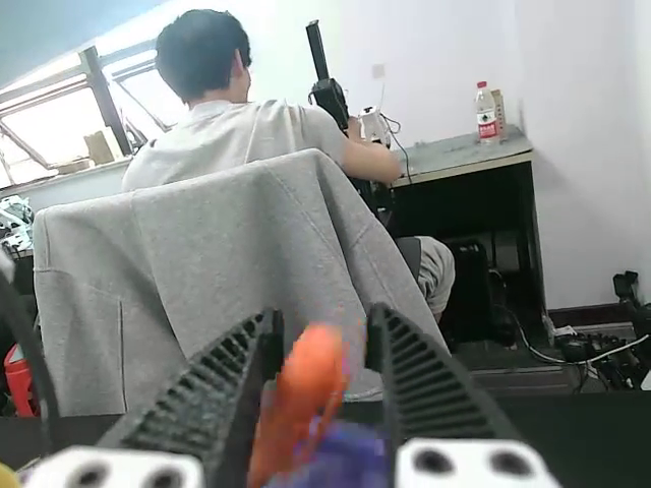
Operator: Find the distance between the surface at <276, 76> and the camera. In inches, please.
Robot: 71.5 inches
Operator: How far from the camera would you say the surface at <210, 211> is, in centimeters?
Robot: 56.6 centimeters
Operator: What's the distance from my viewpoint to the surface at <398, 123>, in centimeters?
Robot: 172.0 centimeters
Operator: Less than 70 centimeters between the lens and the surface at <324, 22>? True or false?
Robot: false
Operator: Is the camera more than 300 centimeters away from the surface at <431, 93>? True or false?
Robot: false
